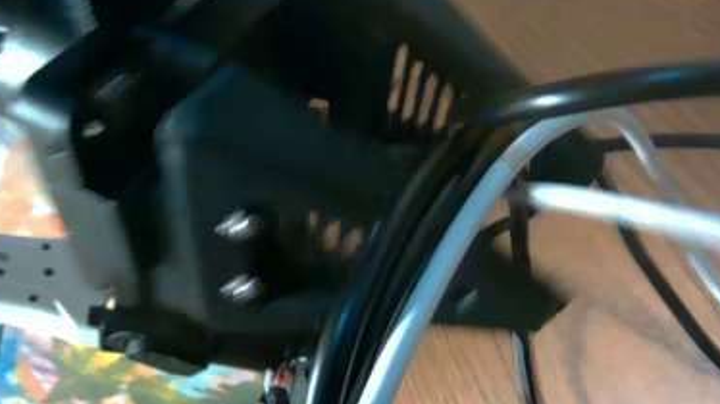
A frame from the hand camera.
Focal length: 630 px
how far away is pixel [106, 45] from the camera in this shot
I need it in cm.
12.2cm
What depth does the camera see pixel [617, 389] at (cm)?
26.6cm
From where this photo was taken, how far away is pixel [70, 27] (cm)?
13.5cm
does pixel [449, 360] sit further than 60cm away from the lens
No
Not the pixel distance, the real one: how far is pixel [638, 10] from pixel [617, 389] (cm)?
17.9cm
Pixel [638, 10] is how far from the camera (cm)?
31.6cm
